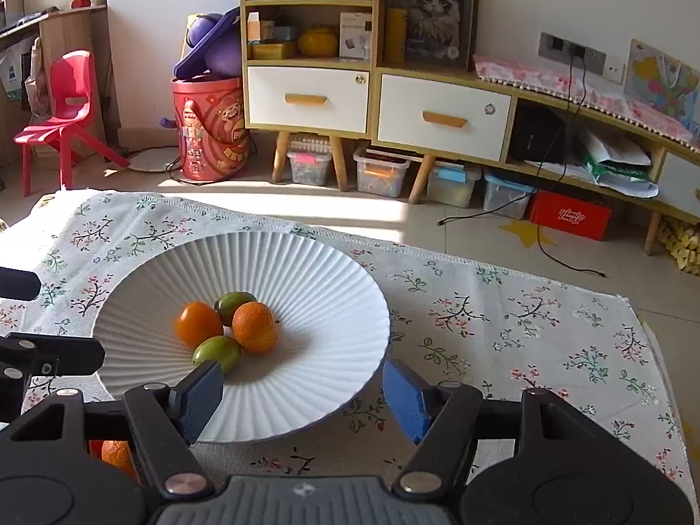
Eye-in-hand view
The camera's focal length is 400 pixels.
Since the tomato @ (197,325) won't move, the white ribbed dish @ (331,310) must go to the left in the image to meet it.
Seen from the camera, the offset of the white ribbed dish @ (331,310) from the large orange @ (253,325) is 0.05 m to the right, 0.01 m up and 0.03 m forward.
